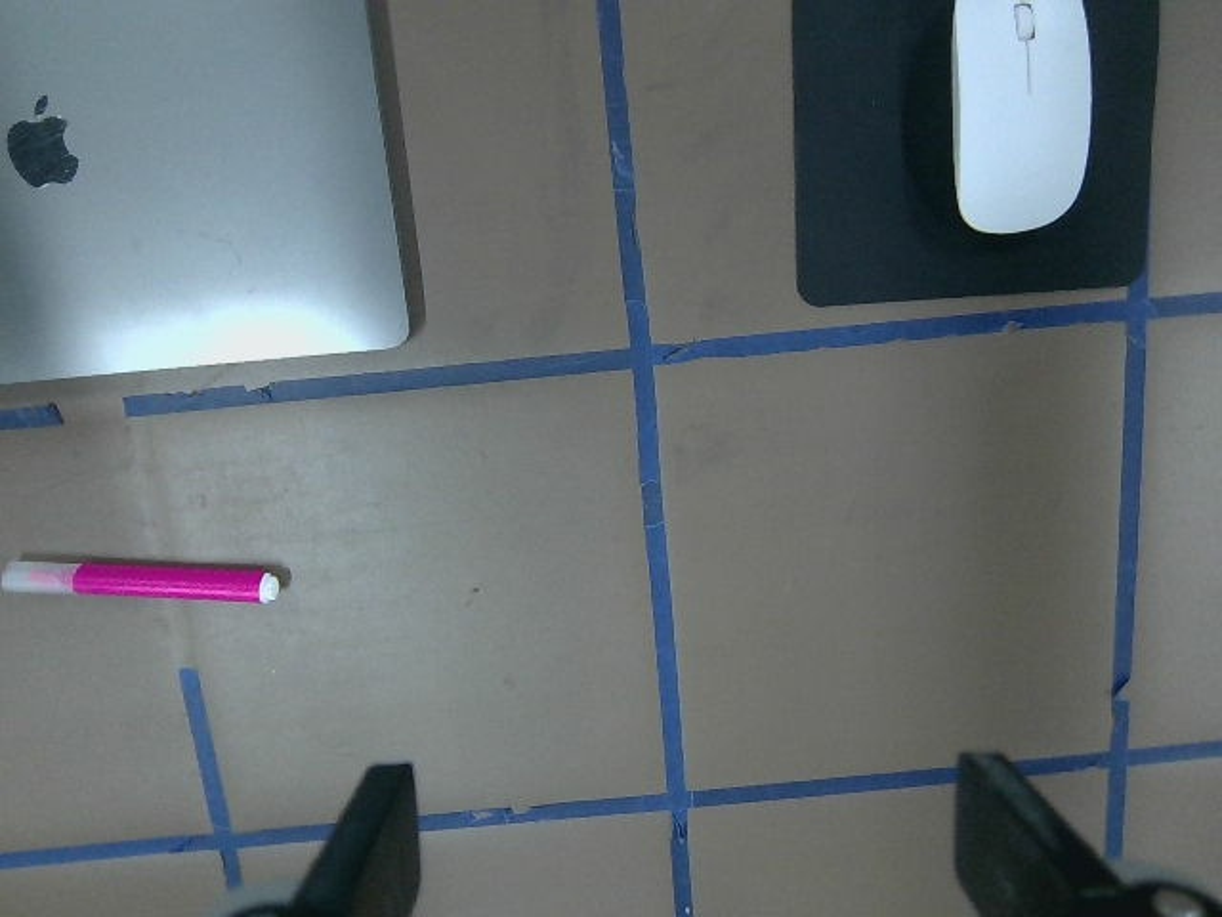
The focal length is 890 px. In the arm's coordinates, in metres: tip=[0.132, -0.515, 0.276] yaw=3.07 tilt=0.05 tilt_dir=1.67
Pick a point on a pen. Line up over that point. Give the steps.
Pen: at (144, 577)
Where the gripper would land: (635, 486)
Offset right in the image ≈ -0.243 m
Offset up in the image ≈ -0.039 m
Image right, in the arm's axes = (cos(yaw), sin(yaw)) = (cos(3.07), sin(3.07)) = (-0.997, 0.072)
Image up, in the arm's axes = (-sin(yaw), cos(yaw)) = (-0.072, -0.997)
Move = offset right · image right + offset up · image up = -0.243 · (-0.997, 0.072) + (-0.039) · (-0.072, -0.997) = (0.245, 0.021) m
Target = tip + move = (0.132, -0.515) + (0.245, 0.021) = (0.377, -0.494) m
Length of the move = √(0.245² + 0.021²) = 0.246 m
Lined up to begin with (within 0.02 m)? 0.246 ≥ 0.02, so no
